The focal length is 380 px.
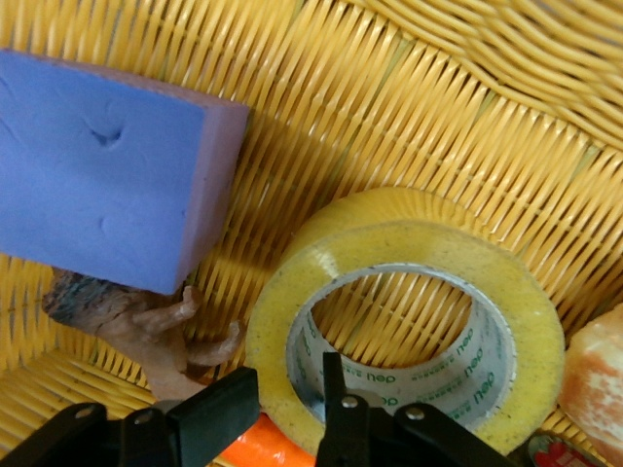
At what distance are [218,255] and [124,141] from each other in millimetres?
85

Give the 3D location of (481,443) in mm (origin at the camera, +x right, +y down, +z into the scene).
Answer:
(43, 53, 96)

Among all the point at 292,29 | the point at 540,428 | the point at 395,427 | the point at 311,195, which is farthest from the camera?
the point at 540,428

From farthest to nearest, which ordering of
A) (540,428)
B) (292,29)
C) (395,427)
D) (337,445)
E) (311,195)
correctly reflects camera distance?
(540,428) > (311,195) > (292,29) > (395,427) > (337,445)

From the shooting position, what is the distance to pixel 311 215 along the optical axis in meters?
0.167

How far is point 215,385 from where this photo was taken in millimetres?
129

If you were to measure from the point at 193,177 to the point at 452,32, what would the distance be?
0.106 meters

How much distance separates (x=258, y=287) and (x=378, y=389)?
76 millimetres

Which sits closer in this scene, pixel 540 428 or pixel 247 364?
pixel 247 364

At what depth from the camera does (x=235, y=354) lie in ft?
0.622

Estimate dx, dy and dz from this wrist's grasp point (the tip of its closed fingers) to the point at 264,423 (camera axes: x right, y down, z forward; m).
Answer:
(-0.013, 0.033, 0.019)

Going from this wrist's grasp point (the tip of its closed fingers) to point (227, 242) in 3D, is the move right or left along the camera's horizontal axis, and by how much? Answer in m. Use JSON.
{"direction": "left", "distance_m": 0.030}

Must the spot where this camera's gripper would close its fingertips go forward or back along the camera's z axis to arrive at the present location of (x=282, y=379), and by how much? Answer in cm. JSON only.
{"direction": "back", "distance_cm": 1.8}

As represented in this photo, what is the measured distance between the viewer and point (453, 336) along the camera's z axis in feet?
0.597

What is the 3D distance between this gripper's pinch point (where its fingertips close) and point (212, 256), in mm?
65

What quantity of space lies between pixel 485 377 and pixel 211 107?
0.143 m

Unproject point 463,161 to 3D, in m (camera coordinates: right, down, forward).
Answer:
(0.062, -0.030, 0.156)

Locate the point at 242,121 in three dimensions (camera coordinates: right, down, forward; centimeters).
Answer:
(-2.8, -4.6, 15.1)

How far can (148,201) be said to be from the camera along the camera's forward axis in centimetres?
10.9

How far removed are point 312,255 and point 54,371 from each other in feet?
0.527

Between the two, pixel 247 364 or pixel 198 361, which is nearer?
pixel 247 364

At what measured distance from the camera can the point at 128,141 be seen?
10.4cm

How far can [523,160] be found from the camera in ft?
0.500

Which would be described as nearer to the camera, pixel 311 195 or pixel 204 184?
pixel 204 184

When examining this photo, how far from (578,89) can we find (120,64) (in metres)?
0.178

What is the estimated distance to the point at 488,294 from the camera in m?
0.121

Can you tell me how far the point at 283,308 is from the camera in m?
0.134
